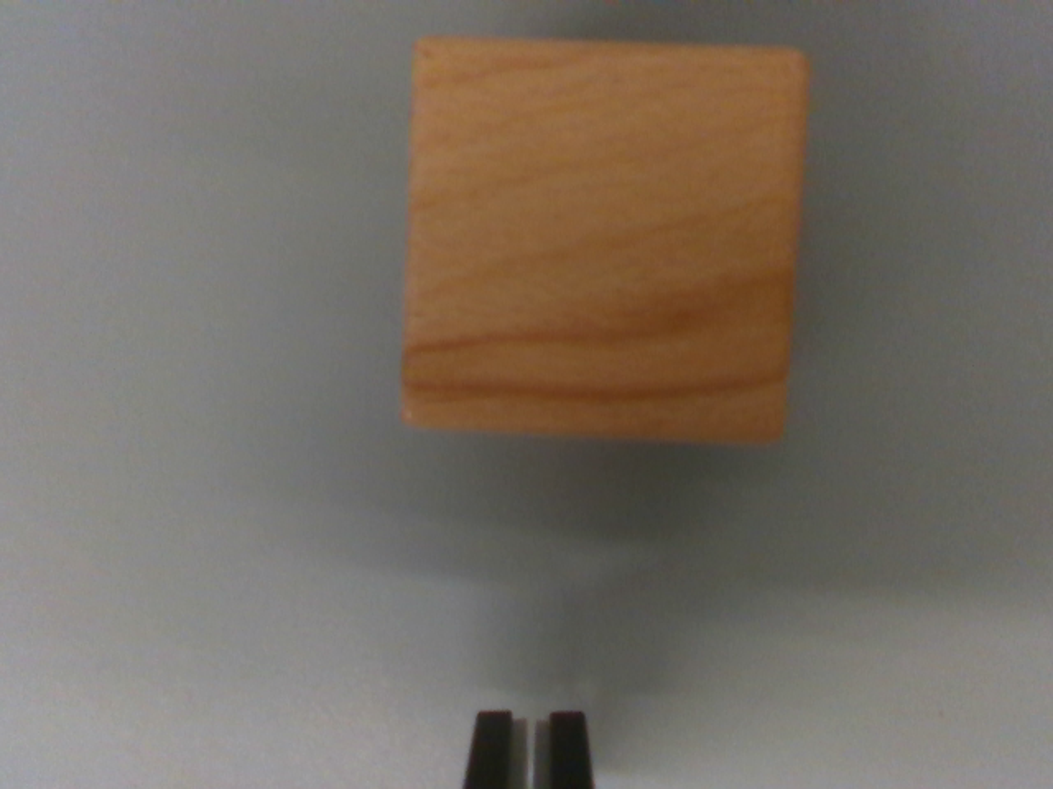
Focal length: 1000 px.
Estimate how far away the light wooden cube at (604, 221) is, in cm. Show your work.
Actual size ~ 4.3 cm
Edge pixels: (596, 434), (611, 43)
Size in the image = sqrt((611 - 596)**2 + (434 - 43)**2) = 391 px
Distance from the camera = focal length * actual size / size in the image = 1000 * 4.3 / 391 = 11.0 cm
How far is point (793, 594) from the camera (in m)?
0.16
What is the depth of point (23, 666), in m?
0.16
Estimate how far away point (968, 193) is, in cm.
15.2
